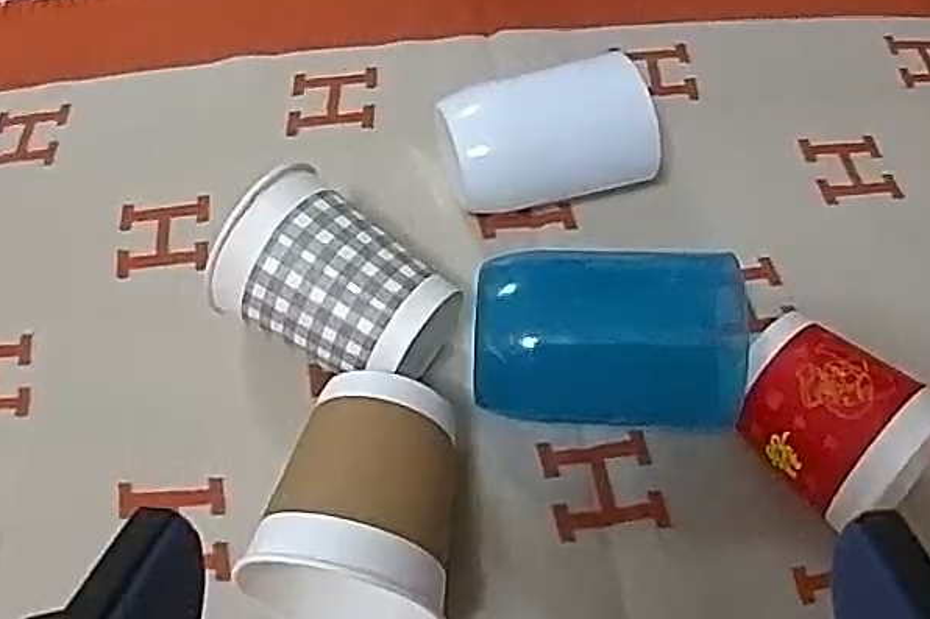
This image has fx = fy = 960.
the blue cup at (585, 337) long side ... 104 millimetres
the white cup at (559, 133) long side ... 94 millimetres
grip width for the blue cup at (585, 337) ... 67 millimetres
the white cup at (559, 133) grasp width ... 61 millimetres
